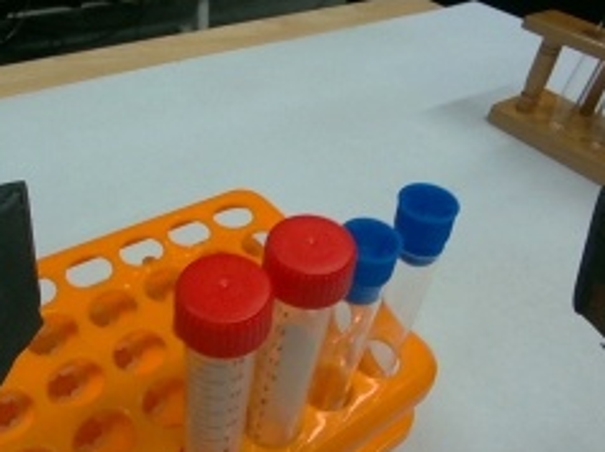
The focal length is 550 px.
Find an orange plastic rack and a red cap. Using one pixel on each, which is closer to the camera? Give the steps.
Orange plastic rack: pixel (80, 422), depth ~ 16.7 cm
Red cap: pixel (222, 318), depth ~ 10.8 cm
Compare the depths: 10.8 < 16.7
Answer: red cap
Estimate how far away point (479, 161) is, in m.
0.386
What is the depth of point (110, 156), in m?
0.362
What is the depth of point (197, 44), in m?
0.563
